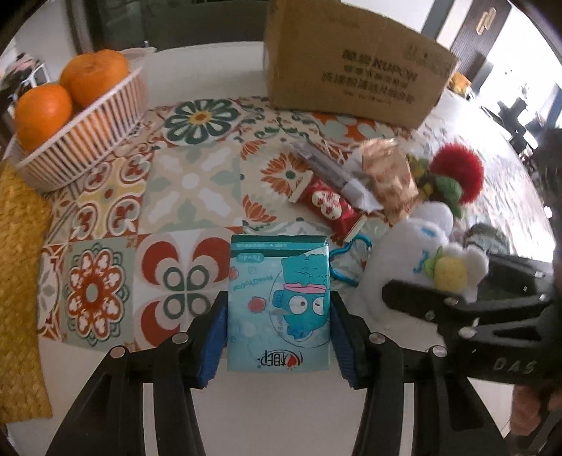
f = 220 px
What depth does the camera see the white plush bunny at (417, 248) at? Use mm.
125 mm
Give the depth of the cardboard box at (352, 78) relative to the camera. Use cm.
20.2 cm
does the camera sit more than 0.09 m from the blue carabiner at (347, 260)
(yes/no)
yes
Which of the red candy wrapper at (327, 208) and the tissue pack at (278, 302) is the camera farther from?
the red candy wrapper
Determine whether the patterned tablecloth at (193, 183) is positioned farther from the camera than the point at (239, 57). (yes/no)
no
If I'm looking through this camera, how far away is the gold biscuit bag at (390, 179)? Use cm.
18.3 cm
